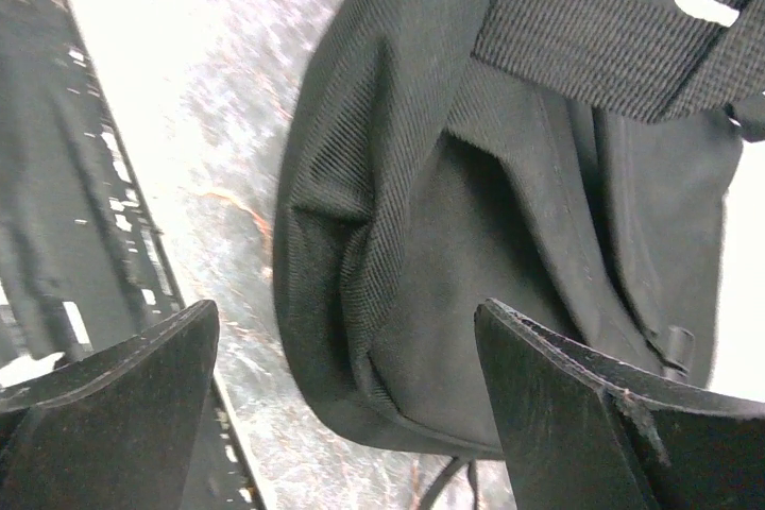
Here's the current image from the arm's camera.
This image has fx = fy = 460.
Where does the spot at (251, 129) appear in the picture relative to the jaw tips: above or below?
above
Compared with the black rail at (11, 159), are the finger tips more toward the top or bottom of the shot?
bottom
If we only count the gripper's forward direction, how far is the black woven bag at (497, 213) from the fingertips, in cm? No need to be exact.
8 centimetres
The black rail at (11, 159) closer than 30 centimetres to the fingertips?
yes
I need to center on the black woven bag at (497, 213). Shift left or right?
right
